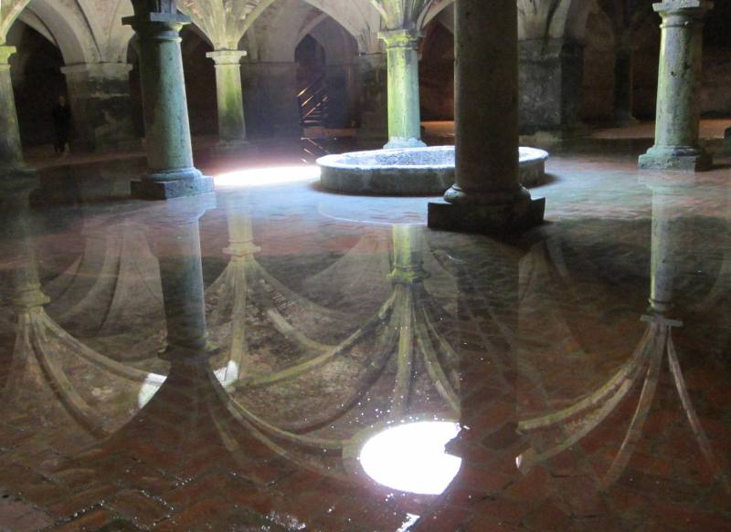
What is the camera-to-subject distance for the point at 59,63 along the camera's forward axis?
23.3 meters

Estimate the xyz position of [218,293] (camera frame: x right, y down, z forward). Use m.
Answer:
(-1.02, 0.19, 4.91)

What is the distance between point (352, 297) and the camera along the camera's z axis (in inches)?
187

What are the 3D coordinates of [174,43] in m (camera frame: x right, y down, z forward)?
(-2.62, -3.05, 9.69)

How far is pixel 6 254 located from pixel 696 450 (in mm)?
6059

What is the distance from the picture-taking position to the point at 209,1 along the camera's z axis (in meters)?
15.4

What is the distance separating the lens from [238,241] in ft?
21.9

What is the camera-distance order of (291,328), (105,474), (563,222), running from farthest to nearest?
1. (563,222)
2. (291,328)
3. (105,474)

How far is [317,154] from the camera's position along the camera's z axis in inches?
640

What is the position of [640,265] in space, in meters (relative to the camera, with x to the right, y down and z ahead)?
(2.01, -0.01, 5.19)

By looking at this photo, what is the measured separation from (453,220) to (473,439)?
4252mm

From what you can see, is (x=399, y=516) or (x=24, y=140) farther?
(x=24, y=140)

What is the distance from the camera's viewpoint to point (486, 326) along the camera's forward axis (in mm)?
4008

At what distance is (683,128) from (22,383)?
32.2 feet

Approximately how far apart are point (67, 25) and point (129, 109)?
8.87 ft

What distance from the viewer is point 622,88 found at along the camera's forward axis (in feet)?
69.6

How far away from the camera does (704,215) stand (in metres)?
6.91

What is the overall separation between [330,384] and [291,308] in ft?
4.23

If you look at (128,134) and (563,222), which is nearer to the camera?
(563,222)

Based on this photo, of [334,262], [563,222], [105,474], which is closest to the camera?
[105,474]

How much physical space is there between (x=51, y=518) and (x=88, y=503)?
0.41ft

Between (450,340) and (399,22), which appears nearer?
(450,340)

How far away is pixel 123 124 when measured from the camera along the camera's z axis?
1978 centimetres
